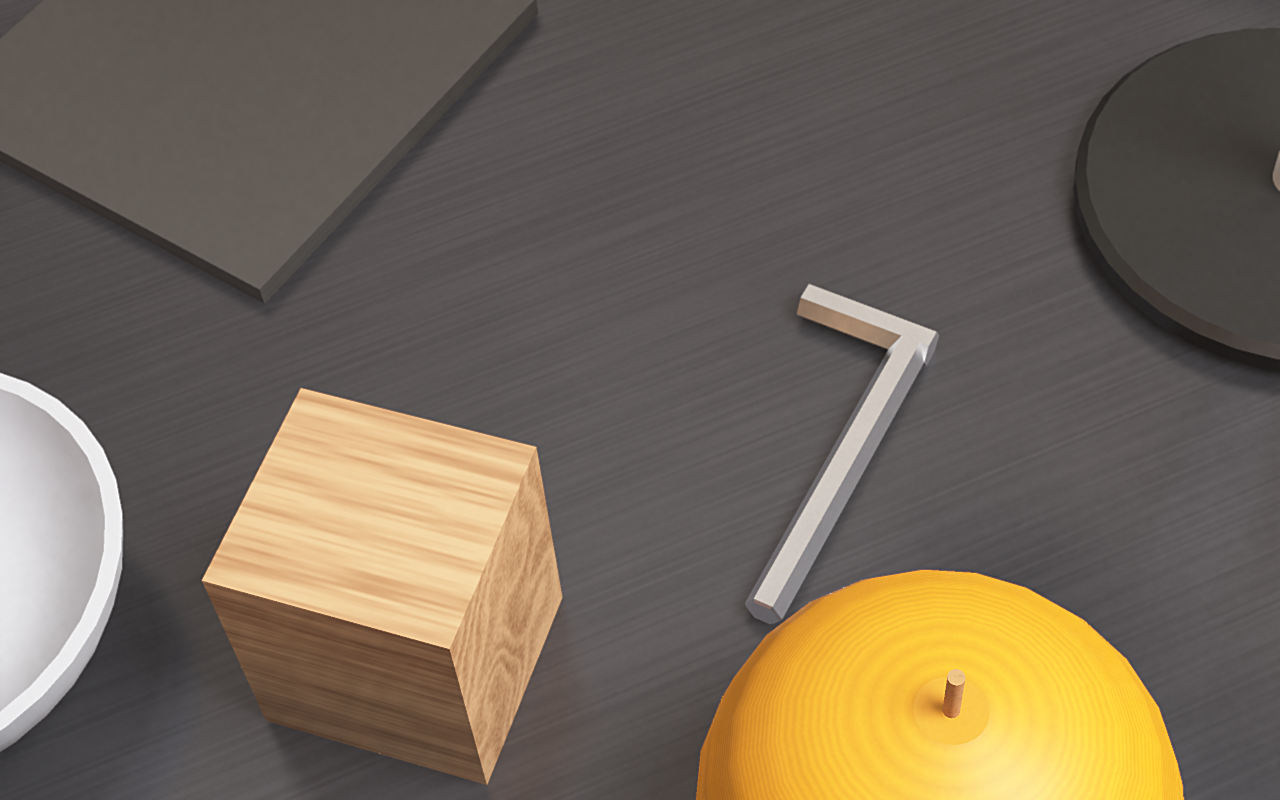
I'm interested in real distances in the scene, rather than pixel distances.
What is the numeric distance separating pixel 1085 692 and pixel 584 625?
11.3cm

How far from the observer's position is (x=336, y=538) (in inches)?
13.26

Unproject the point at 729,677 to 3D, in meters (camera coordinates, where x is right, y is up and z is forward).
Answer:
(0.016, -0.051, 0.375)

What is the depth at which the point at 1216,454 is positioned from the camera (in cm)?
39.7

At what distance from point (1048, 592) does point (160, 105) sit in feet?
0.731

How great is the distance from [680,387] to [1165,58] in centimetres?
13.2

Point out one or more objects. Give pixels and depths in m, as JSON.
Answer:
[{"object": "block", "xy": [390, 583], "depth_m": 0.331}]

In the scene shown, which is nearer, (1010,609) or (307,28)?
(1010,609)

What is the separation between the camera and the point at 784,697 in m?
0.303

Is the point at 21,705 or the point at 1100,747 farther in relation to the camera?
the point at 21,705

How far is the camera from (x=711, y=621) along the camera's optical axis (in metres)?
0.382

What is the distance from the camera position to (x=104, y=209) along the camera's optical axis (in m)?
0.444

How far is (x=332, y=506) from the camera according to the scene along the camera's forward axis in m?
0.340

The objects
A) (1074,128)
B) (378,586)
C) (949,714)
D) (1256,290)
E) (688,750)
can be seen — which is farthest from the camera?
(1074,128)

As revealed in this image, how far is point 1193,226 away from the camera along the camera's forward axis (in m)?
0.419

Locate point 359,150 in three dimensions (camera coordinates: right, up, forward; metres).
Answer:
(-0.061, 0.054, 0.448)

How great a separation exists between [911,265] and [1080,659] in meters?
0.141

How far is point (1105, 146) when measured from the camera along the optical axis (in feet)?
1.420
